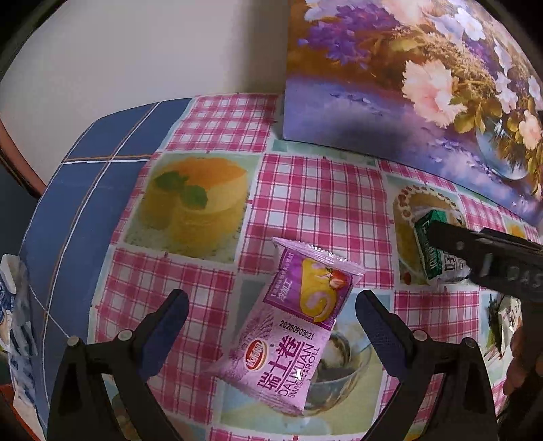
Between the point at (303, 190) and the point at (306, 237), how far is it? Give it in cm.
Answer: 5
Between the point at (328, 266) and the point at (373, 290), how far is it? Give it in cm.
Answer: 5
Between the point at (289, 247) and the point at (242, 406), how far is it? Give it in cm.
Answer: 12
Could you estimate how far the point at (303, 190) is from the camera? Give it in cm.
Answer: 18
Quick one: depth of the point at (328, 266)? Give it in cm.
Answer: 12
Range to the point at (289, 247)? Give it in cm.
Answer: 13
